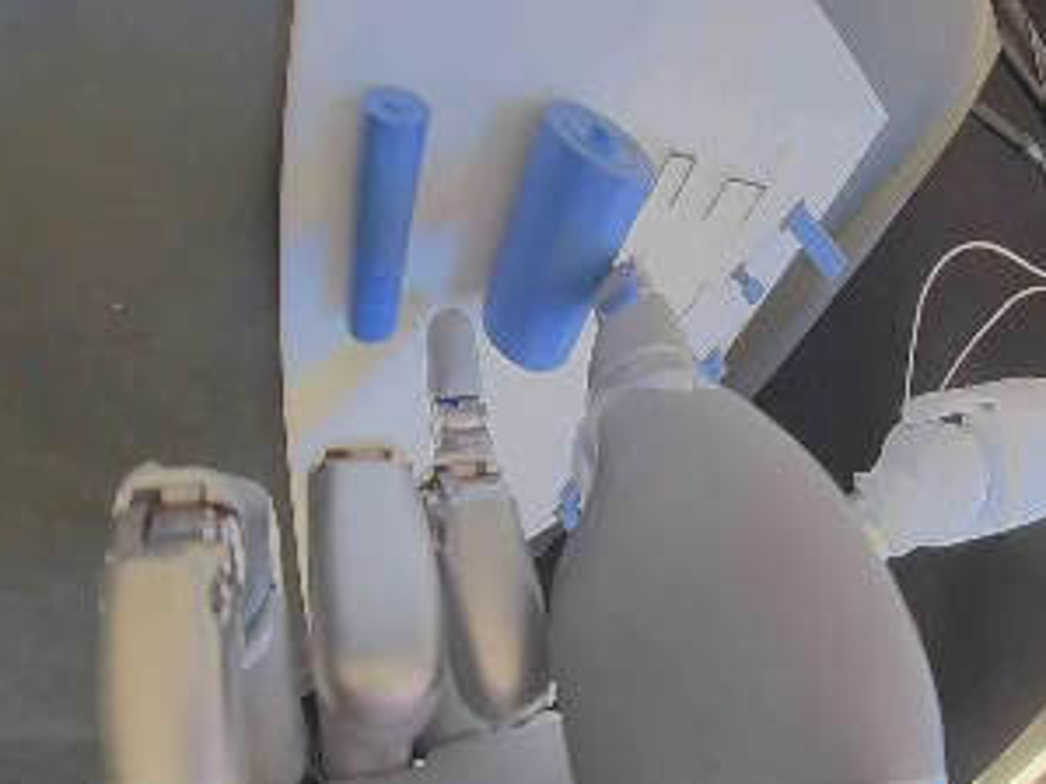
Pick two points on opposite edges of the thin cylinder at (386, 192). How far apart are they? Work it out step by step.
Physical span ≈ 4.9 cm
Edges: (371, 342), (398, 88)
Apparent span = sqrt((398 - 371)^2 + (342 - 88)^2) = 255 px
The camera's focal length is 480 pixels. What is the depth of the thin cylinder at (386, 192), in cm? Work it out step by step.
Depth = focal length * physical span / apparent span = 480 * 4.9 / 255 = 9.2 cm
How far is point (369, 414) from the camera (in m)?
0.156
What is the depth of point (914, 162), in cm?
44.7
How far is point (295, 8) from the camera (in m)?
0.064
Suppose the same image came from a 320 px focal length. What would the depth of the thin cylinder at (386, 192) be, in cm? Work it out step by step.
Depth = focal length * physical span / apparent span = 320 * 4.9 / 255 = 6.1 cm
